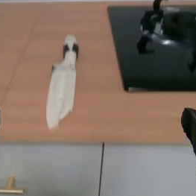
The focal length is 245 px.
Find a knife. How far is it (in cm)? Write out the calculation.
Location: (63, 83)
Endpoints: (50, 80), (75, 84)
Size in pixels = sqrt((75 - 50)^2 + (84 - 80)^2) = 25 px
Real size ≈ 4.0 cm
Depth = focal length * real size / size in pixels = 245 * 4.0 / 25 = 39.2 cm
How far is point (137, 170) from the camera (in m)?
0.395
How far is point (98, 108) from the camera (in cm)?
36.2
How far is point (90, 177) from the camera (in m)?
0.420
